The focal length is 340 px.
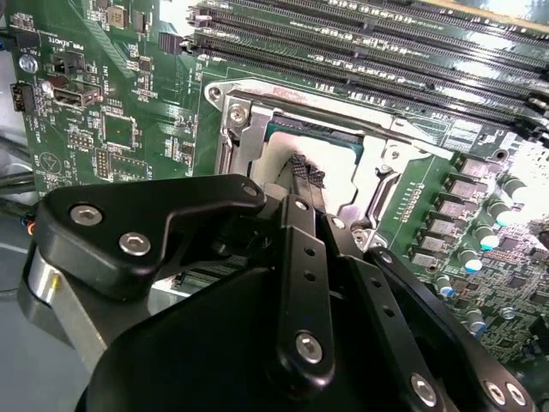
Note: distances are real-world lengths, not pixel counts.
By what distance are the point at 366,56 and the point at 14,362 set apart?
202 mm

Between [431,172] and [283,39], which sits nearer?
[283,39]

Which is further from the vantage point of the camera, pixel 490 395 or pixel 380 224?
pixel 380 224

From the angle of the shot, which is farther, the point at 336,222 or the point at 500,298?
the point at 500,298

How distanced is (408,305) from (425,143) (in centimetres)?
7.5

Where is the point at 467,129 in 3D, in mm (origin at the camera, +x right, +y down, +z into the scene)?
(81, -31, 141)

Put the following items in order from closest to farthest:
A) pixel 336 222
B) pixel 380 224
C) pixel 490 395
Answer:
pixel 490 395 → pixel 336 222 → pixel 380 224

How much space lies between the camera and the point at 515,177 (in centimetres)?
14.8

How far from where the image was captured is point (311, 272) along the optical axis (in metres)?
0.08

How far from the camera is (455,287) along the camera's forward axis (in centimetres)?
18.0

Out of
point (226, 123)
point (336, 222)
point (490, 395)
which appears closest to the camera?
point (490, 395)

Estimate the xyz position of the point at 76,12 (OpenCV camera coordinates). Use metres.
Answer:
(-0.082, -0.080, 0.140)

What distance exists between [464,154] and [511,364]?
148mm

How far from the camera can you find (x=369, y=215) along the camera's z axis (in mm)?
163

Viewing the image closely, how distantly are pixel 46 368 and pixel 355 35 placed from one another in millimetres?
195

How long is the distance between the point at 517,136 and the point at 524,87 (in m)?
0.02

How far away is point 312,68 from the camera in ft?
0.45

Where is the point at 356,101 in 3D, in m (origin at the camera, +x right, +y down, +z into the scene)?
(0.034, -0.042, 0.140)

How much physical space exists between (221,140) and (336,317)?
97 mm

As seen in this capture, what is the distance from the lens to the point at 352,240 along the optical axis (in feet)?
0.39

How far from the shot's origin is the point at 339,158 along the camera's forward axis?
0.15 meters

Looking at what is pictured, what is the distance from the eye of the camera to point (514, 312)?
18.3cm

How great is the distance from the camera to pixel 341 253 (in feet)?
0.35
